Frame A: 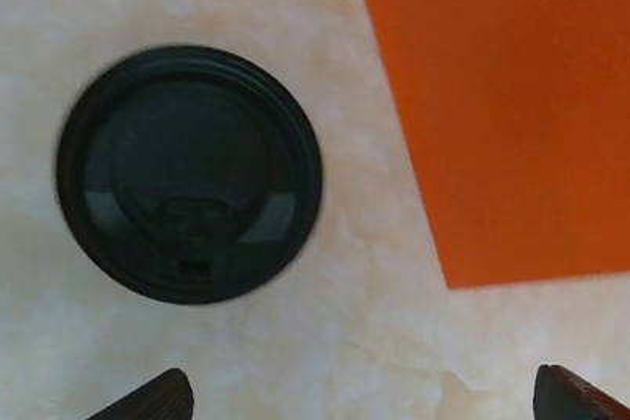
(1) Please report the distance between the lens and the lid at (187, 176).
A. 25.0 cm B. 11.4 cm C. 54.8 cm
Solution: A
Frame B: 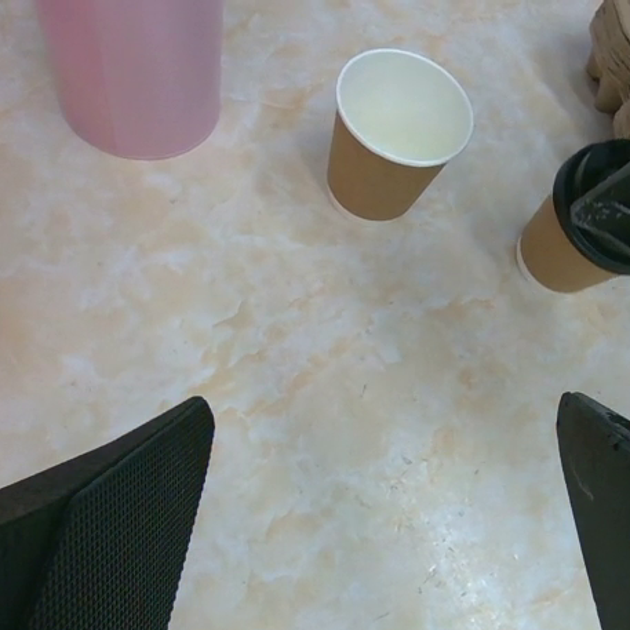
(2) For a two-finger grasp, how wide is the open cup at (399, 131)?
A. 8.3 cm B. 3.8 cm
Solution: A
